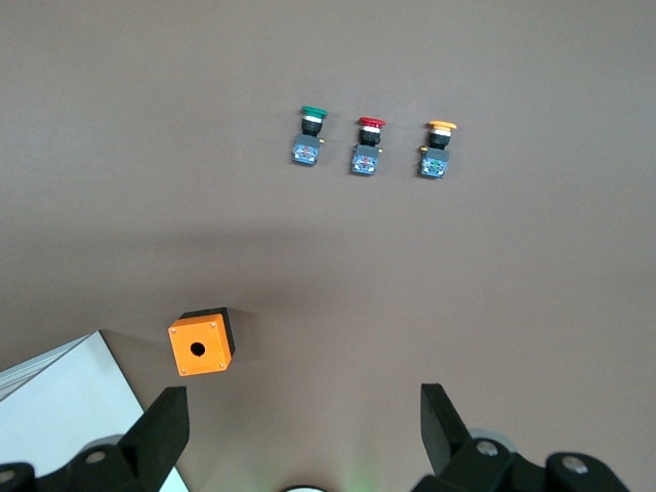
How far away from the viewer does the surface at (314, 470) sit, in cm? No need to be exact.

69

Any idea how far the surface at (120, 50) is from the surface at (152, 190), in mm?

198

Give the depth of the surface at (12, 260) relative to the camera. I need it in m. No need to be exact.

0.61

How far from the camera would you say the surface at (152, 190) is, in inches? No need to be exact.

23

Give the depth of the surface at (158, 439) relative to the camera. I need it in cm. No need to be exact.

12

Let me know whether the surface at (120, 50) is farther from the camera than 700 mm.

no

